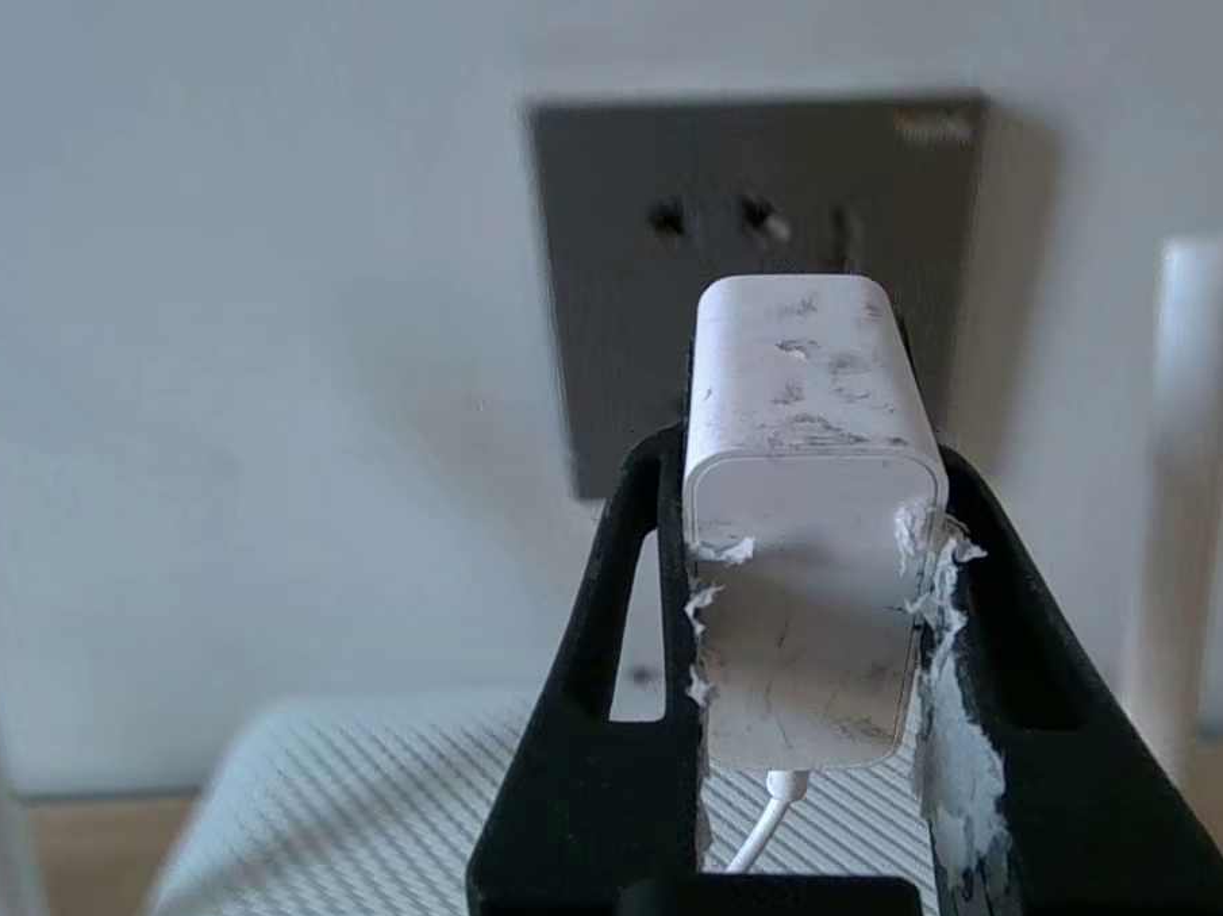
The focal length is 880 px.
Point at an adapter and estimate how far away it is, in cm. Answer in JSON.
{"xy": [807, 458], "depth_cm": 9.6}
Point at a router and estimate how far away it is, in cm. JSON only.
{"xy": [395, 811], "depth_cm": 23.7}
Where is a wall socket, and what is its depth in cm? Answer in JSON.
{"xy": [614, 337], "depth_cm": 19.3}
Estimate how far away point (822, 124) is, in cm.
17.0
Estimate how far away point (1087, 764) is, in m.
0.078
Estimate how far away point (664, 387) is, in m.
0.202
